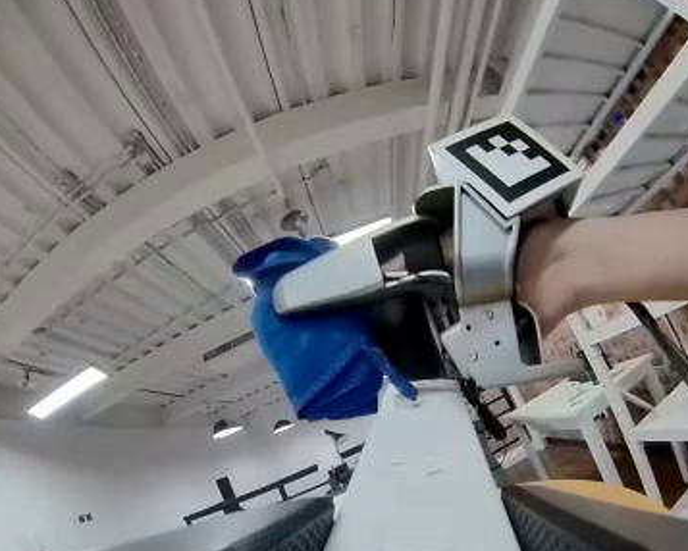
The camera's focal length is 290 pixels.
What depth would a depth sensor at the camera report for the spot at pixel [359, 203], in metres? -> The photo places the spot at pixel [359, 203] at a depth of 2.74 metres.
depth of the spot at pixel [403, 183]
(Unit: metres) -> Looking through the camera, the spot at pixel [403, 183] is about 2.71 metres away.
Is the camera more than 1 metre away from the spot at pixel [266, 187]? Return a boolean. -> True
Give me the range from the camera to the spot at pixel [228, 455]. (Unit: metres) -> The depth at the spot at pixel [228, 455] is 4.23 metres.
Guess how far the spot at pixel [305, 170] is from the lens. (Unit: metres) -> In this image, the depth of the spot at pixel [305, 170] is roughly 2.26 metres.
